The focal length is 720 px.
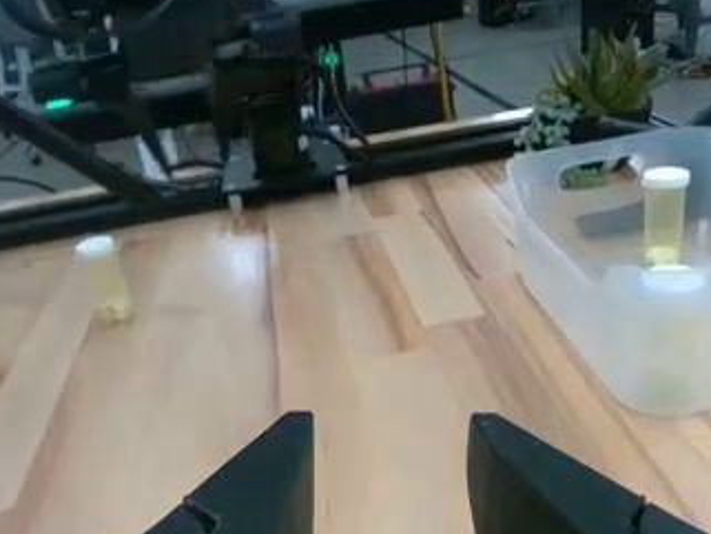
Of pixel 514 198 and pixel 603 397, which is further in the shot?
pixel 514 198

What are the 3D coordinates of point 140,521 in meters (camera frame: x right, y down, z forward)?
(-0.101, 0.119, 0.325)

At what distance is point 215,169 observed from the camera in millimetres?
803

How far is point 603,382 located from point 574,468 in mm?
315

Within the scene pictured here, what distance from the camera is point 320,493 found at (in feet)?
1.083

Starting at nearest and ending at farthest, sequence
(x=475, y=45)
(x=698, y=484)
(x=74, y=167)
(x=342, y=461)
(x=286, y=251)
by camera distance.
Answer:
(x=698, y=484) → (x=342, y=461) → (x=286, y=251) → (x=74, y=167) → (x=475, y=45)

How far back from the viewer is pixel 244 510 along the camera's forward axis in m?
0.071

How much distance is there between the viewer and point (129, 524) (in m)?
0.326

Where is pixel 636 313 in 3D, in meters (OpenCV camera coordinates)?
(0.127, 0.021, 0.328)

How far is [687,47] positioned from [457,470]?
16.211ft

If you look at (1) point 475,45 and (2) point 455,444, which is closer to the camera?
(2) point 455,444

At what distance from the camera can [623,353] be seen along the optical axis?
34.5 cm

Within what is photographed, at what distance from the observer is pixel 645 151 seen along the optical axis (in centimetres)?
48.9

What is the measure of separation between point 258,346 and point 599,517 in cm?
40.4

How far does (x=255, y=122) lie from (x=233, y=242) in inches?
5.48

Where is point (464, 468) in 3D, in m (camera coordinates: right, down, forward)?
(0.051, 0.095, 0.333)

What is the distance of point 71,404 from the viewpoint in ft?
1.408

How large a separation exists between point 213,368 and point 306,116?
0.386 metres

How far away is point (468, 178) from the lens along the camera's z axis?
717mm

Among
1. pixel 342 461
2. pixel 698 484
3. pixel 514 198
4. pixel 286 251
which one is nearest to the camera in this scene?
pixel 698 484

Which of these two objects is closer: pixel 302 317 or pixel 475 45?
pixel 302 317

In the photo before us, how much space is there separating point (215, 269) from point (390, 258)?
0.145 metres

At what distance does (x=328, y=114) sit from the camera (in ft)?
2.736
